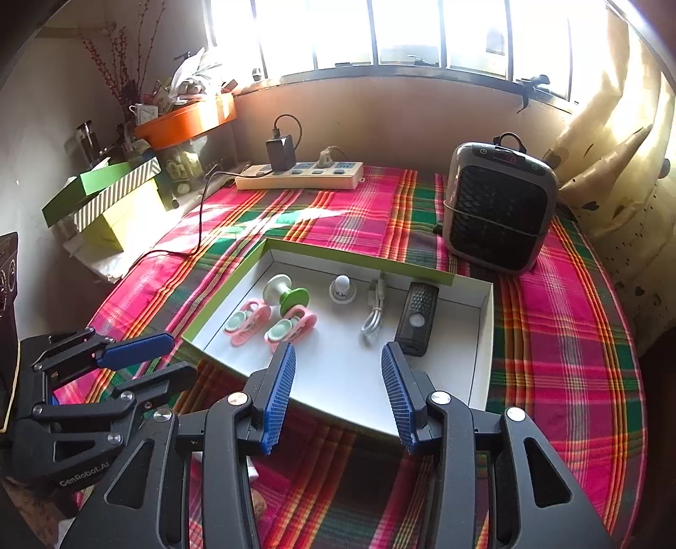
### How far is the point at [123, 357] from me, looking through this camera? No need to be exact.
The point at [123, 357] appears at a camera distance of 0.12 m.

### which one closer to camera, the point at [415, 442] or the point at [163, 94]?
In this photo, of the point at [415, 442] and the point at [163, 94], the one closer to the camera is the point at [415, 442].

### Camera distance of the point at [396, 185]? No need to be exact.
From the lens, the point at [396, 185] is about 0.42 m away.

